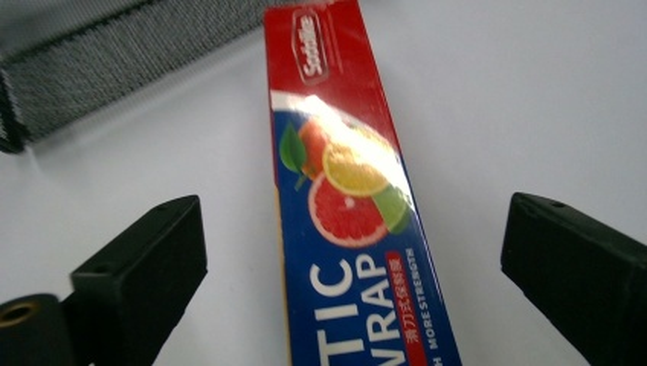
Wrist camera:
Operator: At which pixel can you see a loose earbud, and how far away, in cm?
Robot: Loose earbud not found.
Operator: Locate any box with one point.
Robot: (x=351, y=199)
